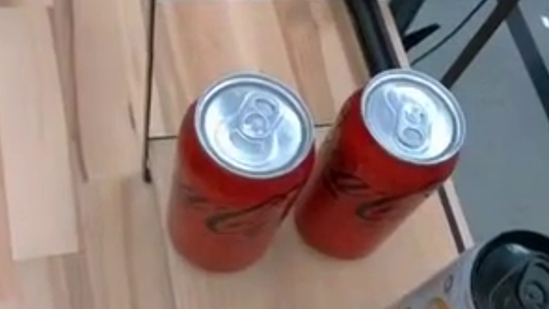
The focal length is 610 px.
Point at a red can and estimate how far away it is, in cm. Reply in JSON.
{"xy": [393, 146], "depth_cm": 28.6}
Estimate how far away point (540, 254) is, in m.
0.244
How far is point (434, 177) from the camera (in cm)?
29.7
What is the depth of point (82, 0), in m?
0.475
